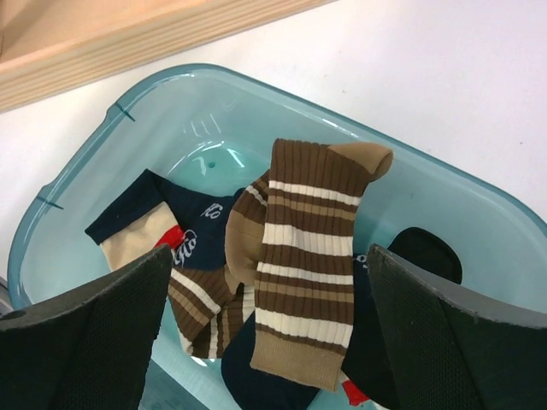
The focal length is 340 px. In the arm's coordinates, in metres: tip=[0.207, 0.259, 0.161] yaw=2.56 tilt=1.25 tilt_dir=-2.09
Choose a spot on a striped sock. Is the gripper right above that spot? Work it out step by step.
Striped sock: pixel (302, 248)
Going straight down, the gripper lands at: (294, 282)
Gap right in the picture ≈ 0.007 m
Gap up in the picture ≈ 0.024 m
Picture right, in the arm's axes = (cos(yaw), sin(yaw)) = (cos(2.56), sin(2.56)) = (-0.836, 0.549)
Picture up, in the arm's axes = (-sin(yaw), cos(yaw)) = (-0.549, -0.836)
Move = gap right · picture right + gap up · picture up = 0.007 · (-0.836, 0.549) + 0.024 · (-0.549, -0.836) = (-0.019, -0.016) m
Target = tip + move = (0.207, 0.259) + (-0.019, -0.016) = (0.188, 0.243) m
Distance to move = √((-0.019)² + (-0.016)²) = 0.025 m
Lined up (within 0.02 m)? 0.025 ≥ 0.02, so no
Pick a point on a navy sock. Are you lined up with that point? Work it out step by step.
Navy sock: pixel (200, 231)
Going straight down, the gripper lands at: (294, 282)
Gap right in the picture ≈ -0.085 m
Gap up in the picture ≈ 0.052 m
Picture right, in the arm's axes = (cos(yaw), sin(yaw)) = (cos(2.56), sin(2.56)) = (-0.836, 0.549)
Picture up, in the arm's axes = (-sin(yaw), cos(yaw)) = (-0.549, -0.836)
Move = gap right · picture right + gap up · picture up = -0.085 · (-0.836, 0.549) + 0.052 · (-0.549, -0.836) = (0.043, -0.090) m
Target = tip + move = (0.207, 0.259) + (0.043, -0.090) = (0.250, 0.169) m
Distance to move = √(0.043² + (-0.090)²) = 0.100 m
Lined up (within 0.02 m)? 0.100 ≥ 0.02, so no
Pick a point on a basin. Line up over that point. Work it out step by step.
Basin: pixel (86, 171)
Going straight down, the gripper lands at: (294, 282)
Gap right in the picture ≈ -0.177 m
Gap up in the picture ≈ 0.099 m
Picture right, in the arm's axes = (cos(yaw), sin(yaw)) = (cos(2.56), sin(2.56)) = (-0.836, 0.549)
Picture up, in the arm's axes = (-sin(yaw), cos(yaw)) = (-0.549, -0.836)
Move = gap right · picture right + gap up · picture up = -0.177 · (-0.836, 0.549) + 0.099 · (-0.549, -0.836) = (0.094, -0.180) m
Target = tip + move = (0.207, 0.259) + (0.094, -0.180) = (0.301, 0.079) m
Distance to move = √(0.094² + (-0.180)²) = 0.203 m
Lined up already (within 0.02 m)? 0.203 ≥ 0.02, so no
